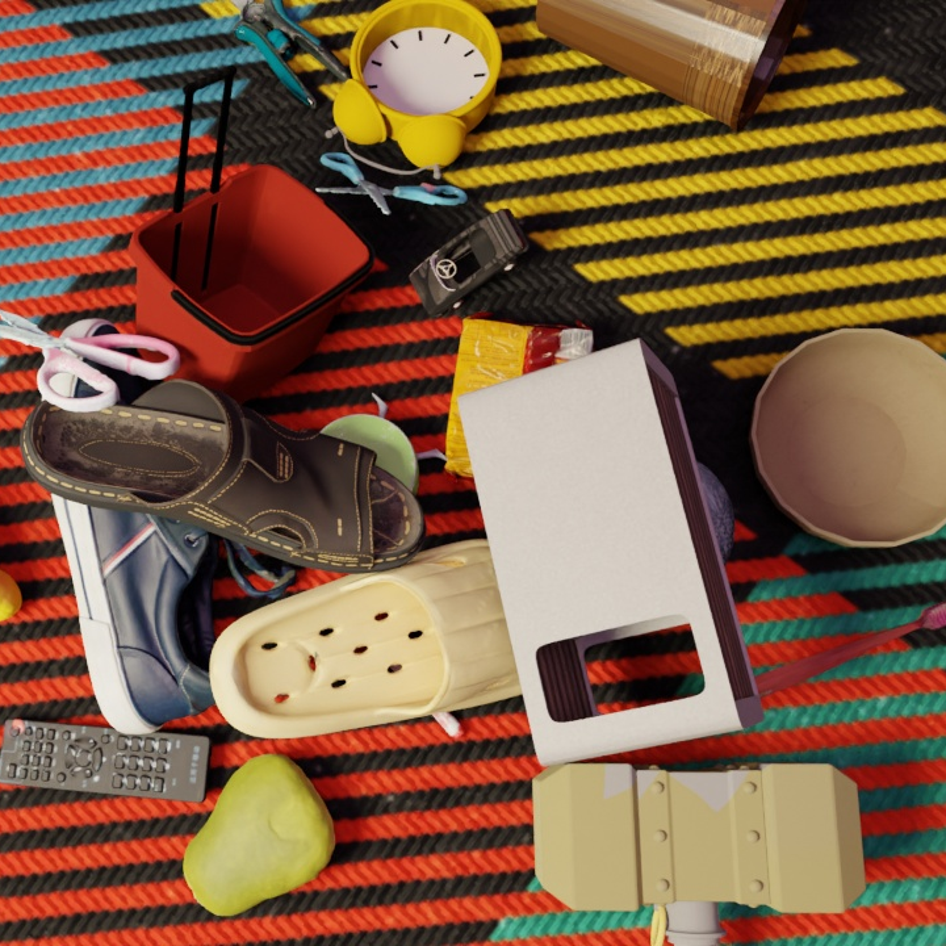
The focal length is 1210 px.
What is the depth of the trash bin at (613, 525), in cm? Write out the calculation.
Edge pixels: (559, 363), (659, 746)
True span across the line of sight ≈ 24.4 cm
Span in the image = √((659 − 559)² + (746 − 363)²) = 396 px
Depth = focal length × true span / span in the image = 1210 × 24.4 / 396 = 74.6 cm
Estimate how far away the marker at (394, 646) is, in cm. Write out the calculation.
Edge pixels: (382, 573), (382, 723)
True span across the line of sight ≈ 10.5 cm
Span in the image = 723 − 573 = 150 px
Depth = focal length × true span / span in the image = 1210 × 10.5 / 150 = 84.7 cm
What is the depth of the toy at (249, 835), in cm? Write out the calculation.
Edge pixels: (183, 875), (322, 799)
True span across the line of sight ≈ 10.7 cm
Span in the image = √((322 − 183)² + (875 − 799)²) = 158 px
Depth = focal length × true span / span in the image = 1210 × 10.7 / 158 = 81.9 cm
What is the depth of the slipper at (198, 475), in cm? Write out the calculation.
Edge pixels: (26, 416), (425, 531)
True span across the line of sight ≈ 26.5 cm
Span in the image = √((425 − 26)² + (531 − 416)²) = 415 px
Depth = focal length × true span / span in the image = 1210 × 26.5 / 415 = 77.3 cm
